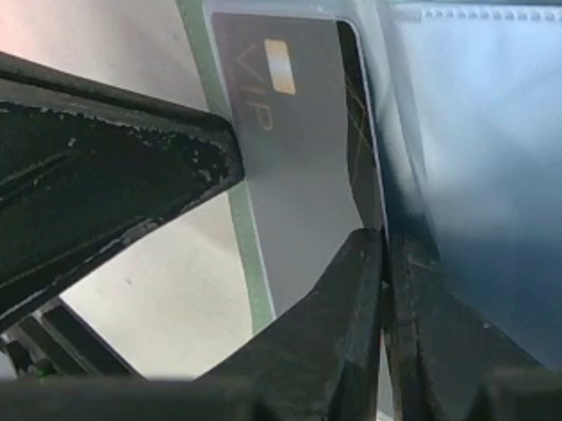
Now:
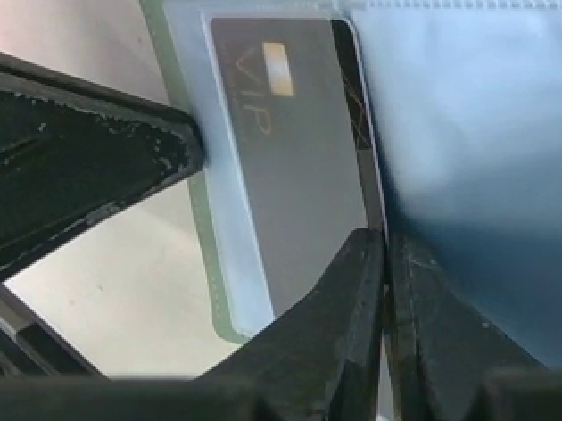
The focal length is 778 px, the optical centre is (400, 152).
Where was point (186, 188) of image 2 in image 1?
[227, 200]
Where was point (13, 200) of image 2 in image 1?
[43, 215]
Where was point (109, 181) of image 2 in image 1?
[146, 193]
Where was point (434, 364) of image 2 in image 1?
on the gripper
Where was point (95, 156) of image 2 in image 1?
[131, 167]
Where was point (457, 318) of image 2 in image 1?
on the gripper
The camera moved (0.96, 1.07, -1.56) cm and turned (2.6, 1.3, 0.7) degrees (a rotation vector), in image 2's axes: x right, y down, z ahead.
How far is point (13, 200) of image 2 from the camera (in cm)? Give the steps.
In image 1: (43, 215)
Lens distortion: small
Corrected for the turn = (43, 215) rotated by (-2.6, -1.3, -0.7) degrees = (21, 256)
Parallax in y = 256 − 200 = 56 px
Pixels from centre = 256 − 152 = 104 px
Depth = (focal length × move down − pixels from centre × move ahead) ÷ parallax = (778 × 1.07 − 104 × (-1.56)) ÷ 56 = (832.46 − (-162.24)) ÷ 56 = 994.7 ÷ 56 = 17.8 cm
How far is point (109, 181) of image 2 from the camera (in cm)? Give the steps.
In image 1: (146, 193)
Lens distortion: small
Corrected for the turn = (146, 193) rotated by (-2.6, -1.3, -0.7) degrees = (126, 232)
Parallax in y = 232 − 181 = 51 px
Pixels from centre = 232 − 152 = 80 px
Depth = (focal length × move down − pixels from centre × move ahead) ÷ parallax = (778 × 1.07 − 80 × (-1.56)) ÷ 51 = (832.46 − (-124.8)) ÷ 51 = 957.26 ÷ 51 = 18.8 cm
